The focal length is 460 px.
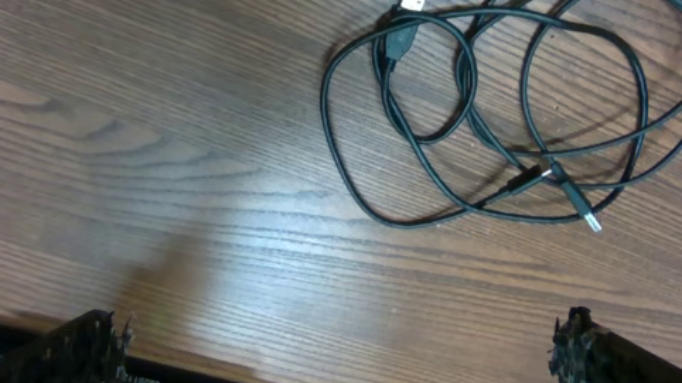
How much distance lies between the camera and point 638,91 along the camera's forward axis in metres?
0.282

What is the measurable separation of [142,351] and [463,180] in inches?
11.51

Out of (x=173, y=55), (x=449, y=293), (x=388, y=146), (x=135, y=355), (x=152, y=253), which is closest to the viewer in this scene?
(x=173, y=55)

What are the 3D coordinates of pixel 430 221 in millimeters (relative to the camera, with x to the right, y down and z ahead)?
(63, 21, 323)

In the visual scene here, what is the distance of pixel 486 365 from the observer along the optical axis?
399 mm

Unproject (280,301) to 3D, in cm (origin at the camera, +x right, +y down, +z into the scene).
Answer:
(-4.7, 8.5, 36.0)

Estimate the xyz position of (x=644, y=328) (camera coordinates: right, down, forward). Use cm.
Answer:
(25.2, 11.4, 38.1)

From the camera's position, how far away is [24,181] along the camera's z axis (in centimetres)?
30.7

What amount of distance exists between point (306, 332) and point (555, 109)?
0.820 feet

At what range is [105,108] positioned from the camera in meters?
0.283

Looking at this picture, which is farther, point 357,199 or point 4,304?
point 4,304

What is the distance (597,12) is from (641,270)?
0.677 ft

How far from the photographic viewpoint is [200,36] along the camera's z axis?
0.264 metres

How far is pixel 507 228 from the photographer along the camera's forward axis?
0.331 m

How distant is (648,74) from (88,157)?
35.9 centimetres

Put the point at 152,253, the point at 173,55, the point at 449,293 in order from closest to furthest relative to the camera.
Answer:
the point at 173,55 < the point at 152,253 < the point at 449,293

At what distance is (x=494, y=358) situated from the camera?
15.52 inches

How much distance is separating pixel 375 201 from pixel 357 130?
5.4cm

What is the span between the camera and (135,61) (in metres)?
0.270

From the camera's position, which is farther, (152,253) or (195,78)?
(152,253)

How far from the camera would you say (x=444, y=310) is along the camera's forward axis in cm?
36.7

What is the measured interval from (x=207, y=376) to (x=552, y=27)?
374 mm
